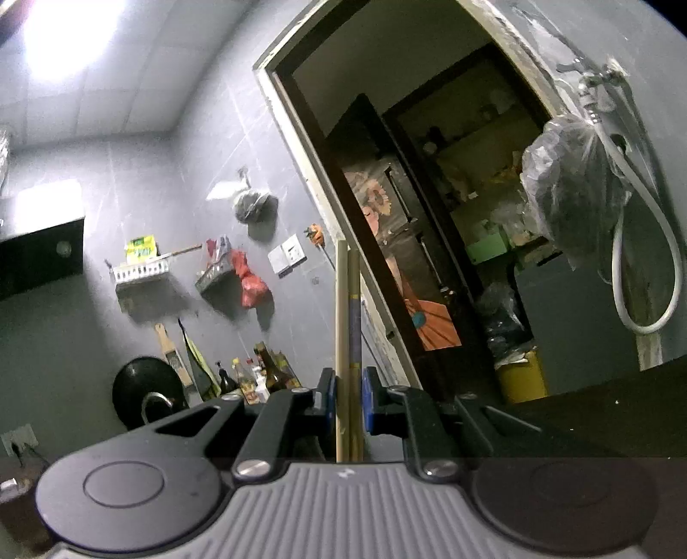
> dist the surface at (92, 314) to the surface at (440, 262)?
169.5 cm
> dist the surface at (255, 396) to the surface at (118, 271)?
79.1 cm
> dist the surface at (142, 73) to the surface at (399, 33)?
137.9 cm
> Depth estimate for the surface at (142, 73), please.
96.6 cm
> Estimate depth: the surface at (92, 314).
100.4 cm
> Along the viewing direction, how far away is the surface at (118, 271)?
106.5 cm
